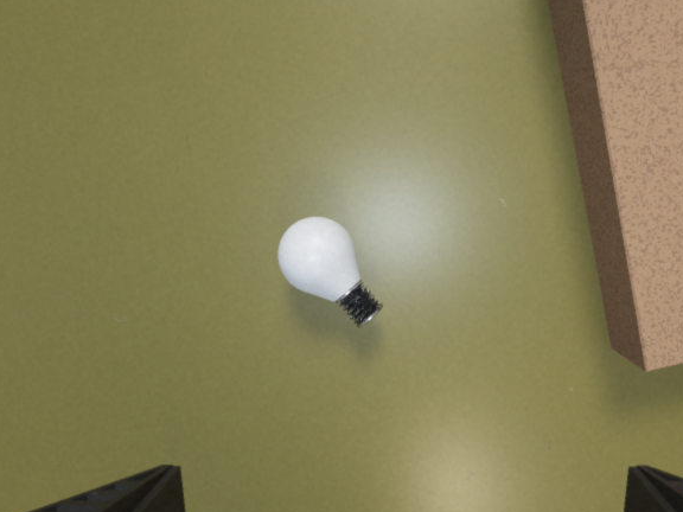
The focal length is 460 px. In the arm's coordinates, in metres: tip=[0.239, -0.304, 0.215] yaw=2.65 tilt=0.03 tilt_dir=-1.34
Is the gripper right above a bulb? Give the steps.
Bulb: at (326, 266)
Going straight down, the gripper lands at: (408, 342)
Offset right in the picture ≈ -0.035 m
Offset up in the picture ≈ 0.045 m
Picture right, in the arm's axes = (cos(yaw), sin(yaw)) = (cos(2.65), sin(2.65)) = (-0.882, 0.472)
Picture up, in the arm's axes = (-sin(yaw), cos(yaw)) = (-0.472, -0.882)
Move = offset right * picture right + offset up * picture up = -0.035 * (-0.882, 0.472) + 0.045 * (-0.472, -0.882) = (0.010, -0.056) m
Target = tip + move = (0.239, -0.304) + (0.010, -0.056) = (0.249, -0.360) m
Distance to move = sqrt(0.010^2 + (-0.056)^2) = 0.057 m
Lined up (within 0.02 m)? 0.057 >= 0.02, so no
